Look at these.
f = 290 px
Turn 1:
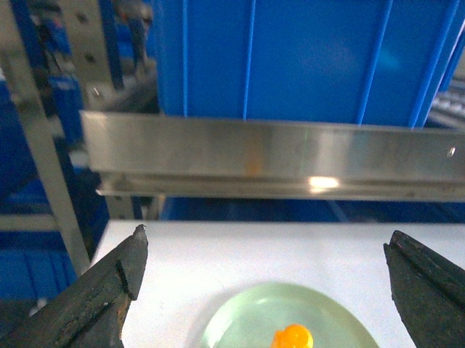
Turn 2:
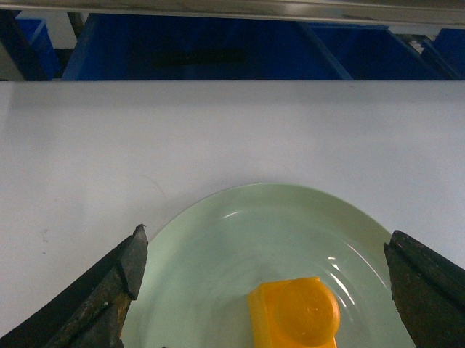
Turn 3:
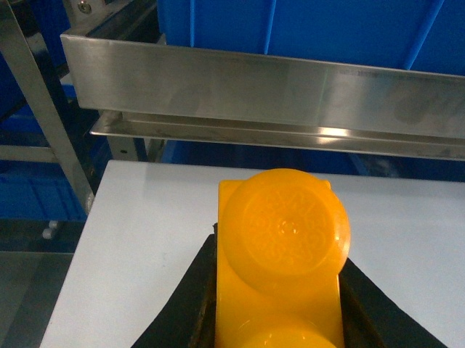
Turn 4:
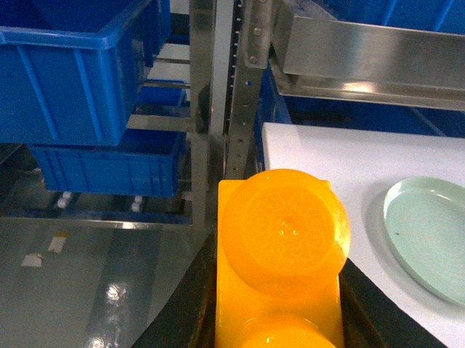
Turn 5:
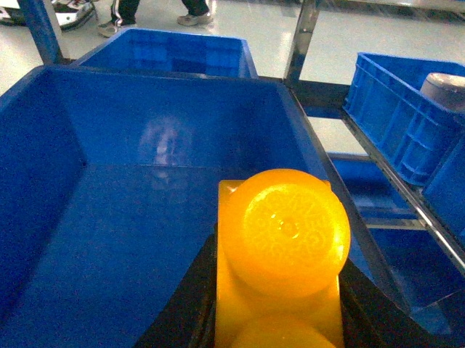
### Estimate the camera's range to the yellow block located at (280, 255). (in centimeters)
6.2

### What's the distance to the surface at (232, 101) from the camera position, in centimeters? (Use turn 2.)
25.4

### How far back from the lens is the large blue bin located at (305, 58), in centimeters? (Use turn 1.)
31.3

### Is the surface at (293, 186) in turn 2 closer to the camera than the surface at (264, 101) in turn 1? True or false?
True.

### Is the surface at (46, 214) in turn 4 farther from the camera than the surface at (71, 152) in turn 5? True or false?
True.

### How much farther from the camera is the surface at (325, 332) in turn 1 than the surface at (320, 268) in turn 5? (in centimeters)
25.0

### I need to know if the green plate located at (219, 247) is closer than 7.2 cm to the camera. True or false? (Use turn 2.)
False.

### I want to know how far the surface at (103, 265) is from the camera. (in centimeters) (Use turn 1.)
7.9

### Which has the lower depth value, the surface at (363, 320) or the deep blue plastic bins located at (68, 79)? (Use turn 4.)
surface at (363, 320)

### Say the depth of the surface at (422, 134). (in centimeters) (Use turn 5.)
56.5

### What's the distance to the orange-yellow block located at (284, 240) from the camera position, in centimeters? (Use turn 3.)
6.5

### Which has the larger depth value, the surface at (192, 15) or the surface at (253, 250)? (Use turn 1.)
surface at (253, 250)

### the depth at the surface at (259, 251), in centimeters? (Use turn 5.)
6.3

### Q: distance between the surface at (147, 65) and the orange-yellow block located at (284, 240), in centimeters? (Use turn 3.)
24.6

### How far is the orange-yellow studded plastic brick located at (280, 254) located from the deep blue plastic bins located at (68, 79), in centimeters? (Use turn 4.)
42.9

